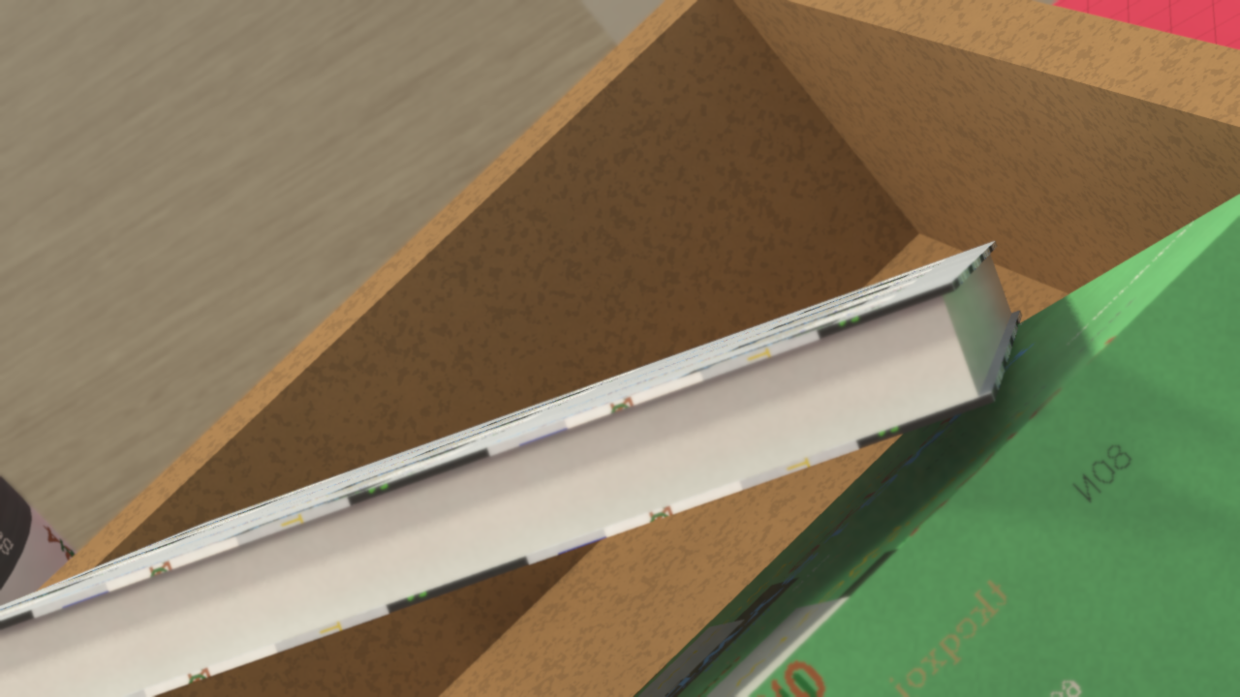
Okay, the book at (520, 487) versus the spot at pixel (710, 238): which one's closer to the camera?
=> book at (520, 487)
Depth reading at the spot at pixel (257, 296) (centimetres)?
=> 363.8
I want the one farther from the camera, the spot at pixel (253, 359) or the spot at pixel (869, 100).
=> spot at pixel (253, 359)
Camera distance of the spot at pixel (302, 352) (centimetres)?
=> 67.4
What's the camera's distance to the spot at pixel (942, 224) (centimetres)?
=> 68.6
